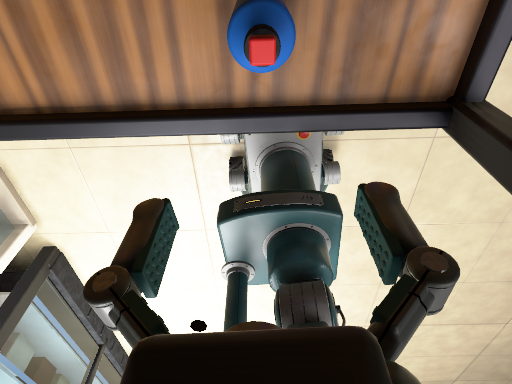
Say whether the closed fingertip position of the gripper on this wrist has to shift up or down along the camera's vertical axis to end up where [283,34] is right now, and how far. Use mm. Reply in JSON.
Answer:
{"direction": "up", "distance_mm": 149}

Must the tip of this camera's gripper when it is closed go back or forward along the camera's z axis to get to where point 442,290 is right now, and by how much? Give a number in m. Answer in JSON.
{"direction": "back", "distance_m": 0.040}

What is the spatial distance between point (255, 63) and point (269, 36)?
23 millimetres

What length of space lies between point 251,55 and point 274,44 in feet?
0.067

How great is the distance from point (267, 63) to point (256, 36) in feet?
0.073

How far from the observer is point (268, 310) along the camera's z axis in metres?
2.458

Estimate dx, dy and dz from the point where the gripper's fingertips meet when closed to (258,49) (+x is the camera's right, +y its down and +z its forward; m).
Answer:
(-0.001, -0.121, 0.130)

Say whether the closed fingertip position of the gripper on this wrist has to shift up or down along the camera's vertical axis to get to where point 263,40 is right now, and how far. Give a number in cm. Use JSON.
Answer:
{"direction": "up", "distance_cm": 12.6}

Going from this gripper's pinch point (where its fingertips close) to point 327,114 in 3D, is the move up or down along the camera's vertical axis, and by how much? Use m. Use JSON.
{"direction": "up", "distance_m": 0.124}

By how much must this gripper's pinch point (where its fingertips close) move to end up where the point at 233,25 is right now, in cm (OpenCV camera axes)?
(-2.4, -15.7, 16.1)

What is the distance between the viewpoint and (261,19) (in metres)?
0.272

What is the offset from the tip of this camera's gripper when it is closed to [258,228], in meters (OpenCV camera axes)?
(0.003, 0.080, 0.590)

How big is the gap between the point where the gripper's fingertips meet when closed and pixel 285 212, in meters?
0.565

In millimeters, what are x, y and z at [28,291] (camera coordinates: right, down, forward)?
(-1279, 559, 1725)

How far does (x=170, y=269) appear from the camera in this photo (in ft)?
6.990

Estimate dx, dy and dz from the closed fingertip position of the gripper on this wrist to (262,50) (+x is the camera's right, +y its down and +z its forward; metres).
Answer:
(0.002, -0.120, 0.131)

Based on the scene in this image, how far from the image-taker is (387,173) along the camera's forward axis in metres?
1.634

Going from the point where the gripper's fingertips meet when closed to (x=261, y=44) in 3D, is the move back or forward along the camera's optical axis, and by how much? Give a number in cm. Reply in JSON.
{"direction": "forward", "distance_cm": 12.8}

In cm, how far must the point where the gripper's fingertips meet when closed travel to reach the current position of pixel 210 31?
38.6

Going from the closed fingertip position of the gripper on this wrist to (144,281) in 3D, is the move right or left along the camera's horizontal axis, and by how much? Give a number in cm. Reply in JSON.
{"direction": "left", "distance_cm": 3.7}
